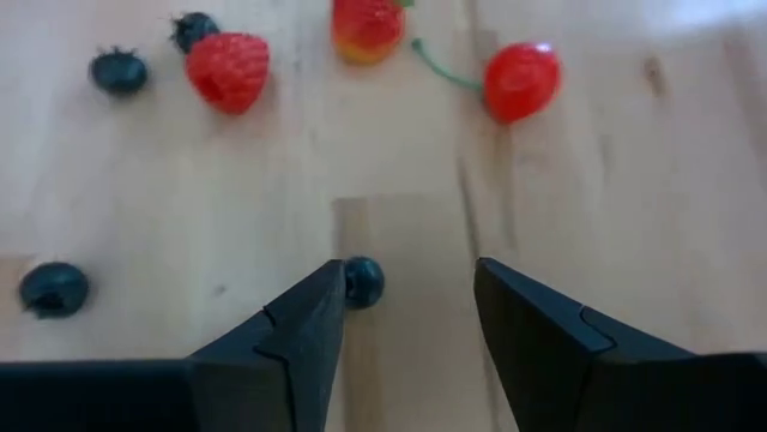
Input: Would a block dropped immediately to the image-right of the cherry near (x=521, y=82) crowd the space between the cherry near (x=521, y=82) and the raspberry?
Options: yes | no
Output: no
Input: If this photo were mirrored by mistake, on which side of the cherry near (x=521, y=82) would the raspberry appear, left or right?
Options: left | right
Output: right
